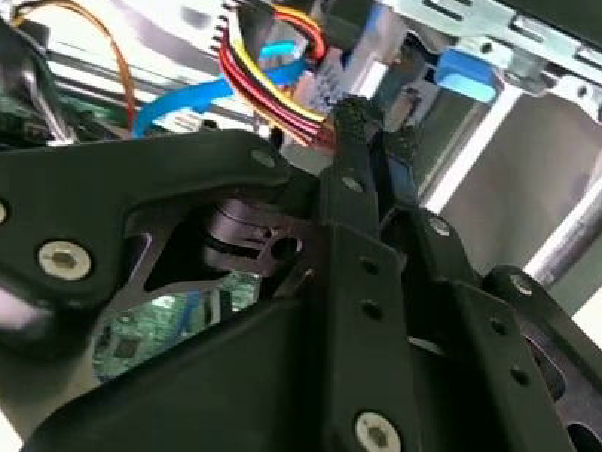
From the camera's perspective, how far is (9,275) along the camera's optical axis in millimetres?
66

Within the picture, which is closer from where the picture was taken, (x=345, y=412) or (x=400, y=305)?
(x=345, y=412)

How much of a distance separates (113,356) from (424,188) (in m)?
0.315

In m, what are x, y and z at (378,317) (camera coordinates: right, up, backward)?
(0.011, -0.013, -0.083)

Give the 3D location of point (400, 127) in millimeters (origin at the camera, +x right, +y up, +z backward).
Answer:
(30, 30, -174)

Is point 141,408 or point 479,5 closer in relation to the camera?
point 141,408

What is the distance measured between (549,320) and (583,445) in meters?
0.022

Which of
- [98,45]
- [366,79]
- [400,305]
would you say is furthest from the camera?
[98,45]

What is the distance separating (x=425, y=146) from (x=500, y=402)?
0.116 meters

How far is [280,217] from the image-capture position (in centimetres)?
11.0

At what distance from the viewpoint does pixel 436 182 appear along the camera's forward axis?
0.630 ft

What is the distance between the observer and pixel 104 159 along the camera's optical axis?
0.293 feet

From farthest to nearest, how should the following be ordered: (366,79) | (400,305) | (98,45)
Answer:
(98,45) > (366,79) > (400,305)

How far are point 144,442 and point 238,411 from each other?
12 millimetres

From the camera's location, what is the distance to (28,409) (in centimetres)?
6.5

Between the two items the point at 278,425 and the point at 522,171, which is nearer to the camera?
the point at 278,425

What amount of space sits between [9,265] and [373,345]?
0.044 metres

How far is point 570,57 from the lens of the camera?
0.150m

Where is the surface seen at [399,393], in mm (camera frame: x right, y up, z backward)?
(12, -20, -72)

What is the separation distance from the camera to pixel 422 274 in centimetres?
11.2

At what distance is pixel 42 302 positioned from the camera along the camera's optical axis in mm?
66

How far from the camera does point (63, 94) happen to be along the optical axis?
1.027 ft

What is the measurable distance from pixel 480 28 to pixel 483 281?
0.214 feet
